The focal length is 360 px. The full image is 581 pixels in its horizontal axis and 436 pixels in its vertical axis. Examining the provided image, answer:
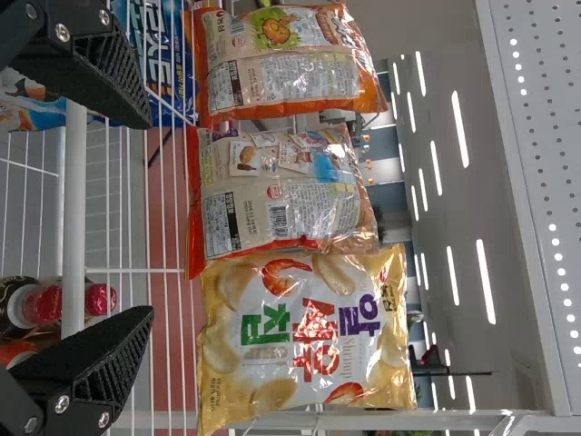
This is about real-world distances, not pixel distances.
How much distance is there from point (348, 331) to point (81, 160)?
0.949 ft

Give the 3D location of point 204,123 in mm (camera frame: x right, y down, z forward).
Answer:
(-102, -104, 404)

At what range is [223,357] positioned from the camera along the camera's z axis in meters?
0.354

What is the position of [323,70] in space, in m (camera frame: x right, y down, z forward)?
(0.034, -0.168, 0.412)

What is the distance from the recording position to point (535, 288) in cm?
37.2

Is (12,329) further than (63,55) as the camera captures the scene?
Yes

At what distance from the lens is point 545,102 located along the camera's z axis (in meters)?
0.389

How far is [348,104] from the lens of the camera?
0.426 m

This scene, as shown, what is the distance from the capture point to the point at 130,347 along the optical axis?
0.448 ft

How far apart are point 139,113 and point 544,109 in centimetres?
42.2

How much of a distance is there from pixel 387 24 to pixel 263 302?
2.116 meters

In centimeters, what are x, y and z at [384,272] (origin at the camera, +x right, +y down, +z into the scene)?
(10.5, 6.7, 41.7)

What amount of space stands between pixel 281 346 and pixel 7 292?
27.7 centimetres

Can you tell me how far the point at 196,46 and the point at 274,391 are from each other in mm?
400

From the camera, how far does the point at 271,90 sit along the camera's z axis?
400 millimetres

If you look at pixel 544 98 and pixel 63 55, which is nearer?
pixel 63 55

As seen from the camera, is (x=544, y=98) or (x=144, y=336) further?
(x=544, y=98)

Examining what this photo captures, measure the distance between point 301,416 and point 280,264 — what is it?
0.538ft

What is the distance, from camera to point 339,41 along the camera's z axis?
428 millimetres

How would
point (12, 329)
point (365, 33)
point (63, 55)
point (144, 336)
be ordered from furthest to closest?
1. point (365, 33)
2. point (12, 329)
3. point (144, 336)
4. point (63, 55)

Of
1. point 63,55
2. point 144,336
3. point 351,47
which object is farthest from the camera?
point 351,47

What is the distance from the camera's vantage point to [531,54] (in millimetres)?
398

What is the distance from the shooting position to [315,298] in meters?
0.374
